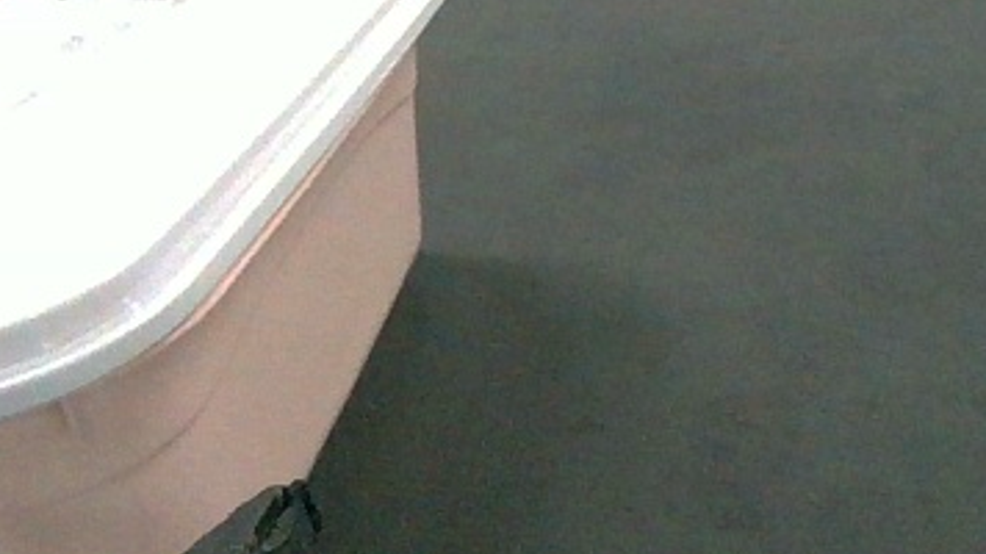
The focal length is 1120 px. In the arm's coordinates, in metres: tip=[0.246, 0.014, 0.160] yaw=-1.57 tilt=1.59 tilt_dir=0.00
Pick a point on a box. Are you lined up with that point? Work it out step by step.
Box: pixel (59, 380)
Going straight down, the gripper lands: below the image
Offset right in the image ~ -0.136 m
Offset up in the image ~ 0.112 m
Image right, in the arm's axes = (cos(yaw), sin(yaw)) = (cos(-1.57), sin(-1.57)) = (0.001, -1.000)
Image up, in the arm's axes = (-sin(yaw), cos(yaw)) = (1.000, 0.001)
Move = offset right * image right + offset up * image up = -0.136 * (0.001, -1.000) + 0.112 * (1.000, 0.001) = (0.112, 0.136) m
New position = tip + move = (0.246, 0.014) + (0.112, 0.136) = (0.358, 0.150) m
Length of the move = sqrt(0.112**2 + 0.136**2) = 0.176 m
Lined up (within 0.02 m)? 0.176 >= 0.02, so no
